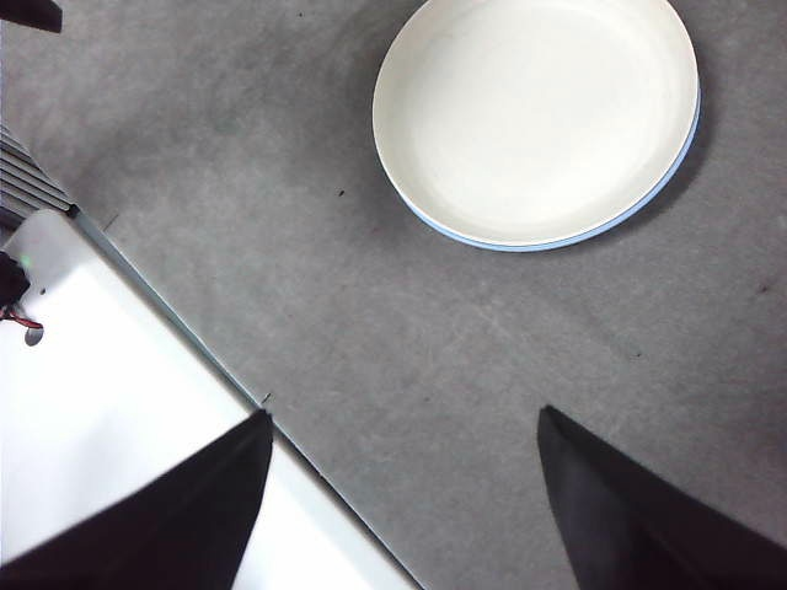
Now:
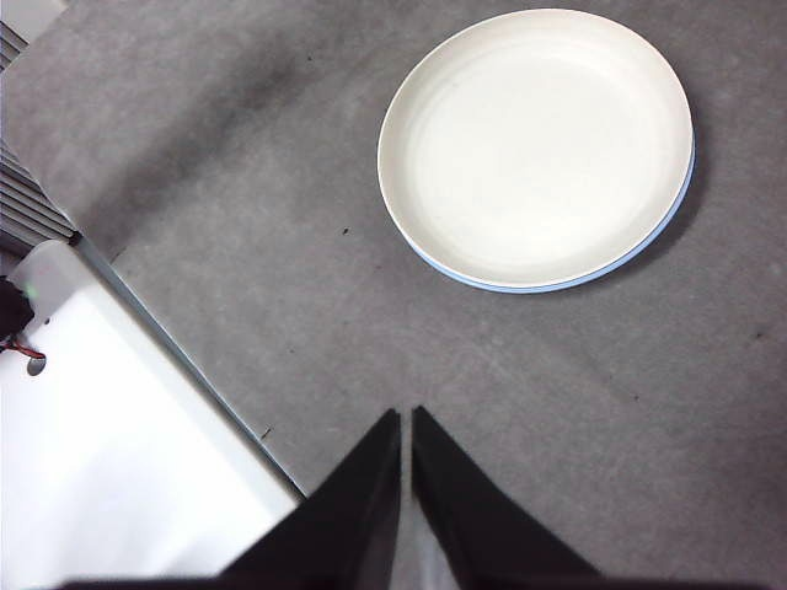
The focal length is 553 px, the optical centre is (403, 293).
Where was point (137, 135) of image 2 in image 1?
[125, 99]
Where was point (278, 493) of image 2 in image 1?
[281, 454]
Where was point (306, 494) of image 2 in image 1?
[307, 455]
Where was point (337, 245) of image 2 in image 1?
[333, 207]
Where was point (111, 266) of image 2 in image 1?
[105, 234]
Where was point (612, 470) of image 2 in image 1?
[614, 427]
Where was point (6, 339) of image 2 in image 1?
[3, 310]
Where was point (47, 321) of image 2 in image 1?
[43, 291]
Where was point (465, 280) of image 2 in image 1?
[465, 240]
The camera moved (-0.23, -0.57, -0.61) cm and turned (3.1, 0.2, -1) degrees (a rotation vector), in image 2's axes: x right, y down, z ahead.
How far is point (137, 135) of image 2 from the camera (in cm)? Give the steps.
Match in image 1: (125, 99)
Lens distortion: small
Corrected for the turn = (125, 99) rotated by (-3.1, -0.2, 1) degrees = (131, 127)
Shift in y = 127 - 135 = -8 px, too small to triangulate
Estimated depth: about 52.0 cm
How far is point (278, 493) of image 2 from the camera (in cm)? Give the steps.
Match in image 1: (281, 454)
Lens distortion: small
Corrected for the turn = (281, 454) rotated by (-3.1, -0.2, 1) degrees = (274, 485)
Shift in y = 485 - 493 = -8 px, too small to triangulate
Estimated depth: about 36.2 cm
